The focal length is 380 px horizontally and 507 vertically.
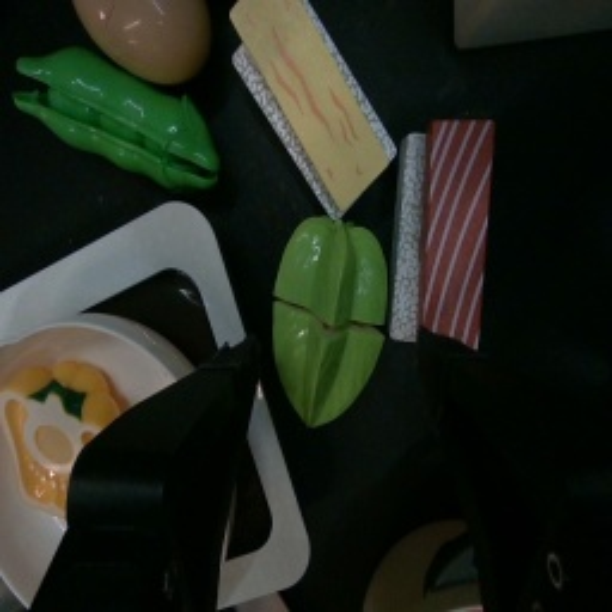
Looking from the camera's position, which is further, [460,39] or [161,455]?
[460,39]

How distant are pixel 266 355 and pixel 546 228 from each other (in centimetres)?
14.6

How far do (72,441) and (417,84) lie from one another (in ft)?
0.624

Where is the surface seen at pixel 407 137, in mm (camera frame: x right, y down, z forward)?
(44, -56, 166)

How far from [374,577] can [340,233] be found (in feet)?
0.466

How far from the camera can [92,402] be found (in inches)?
6.01

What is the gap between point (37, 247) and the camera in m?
0.198

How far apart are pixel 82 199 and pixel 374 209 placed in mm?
150

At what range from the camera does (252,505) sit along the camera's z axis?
0.187 metres

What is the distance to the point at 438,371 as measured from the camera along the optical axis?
12.4 centimetres

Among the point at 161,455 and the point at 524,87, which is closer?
the point at 161,455

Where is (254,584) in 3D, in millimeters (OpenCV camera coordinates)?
(-27, 107, 190)

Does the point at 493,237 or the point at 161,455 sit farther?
the point at 493,237

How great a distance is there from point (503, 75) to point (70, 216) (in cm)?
22.0

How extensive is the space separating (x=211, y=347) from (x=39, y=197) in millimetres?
114

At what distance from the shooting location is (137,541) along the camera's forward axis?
0.071 m

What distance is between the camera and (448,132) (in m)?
0.154

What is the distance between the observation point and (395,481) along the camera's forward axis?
0.202 meters

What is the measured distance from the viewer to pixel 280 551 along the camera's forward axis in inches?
7.23

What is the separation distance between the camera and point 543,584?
0.251 feet

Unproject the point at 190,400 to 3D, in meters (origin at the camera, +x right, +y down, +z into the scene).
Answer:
(-0.030, 0.018, 0.095)
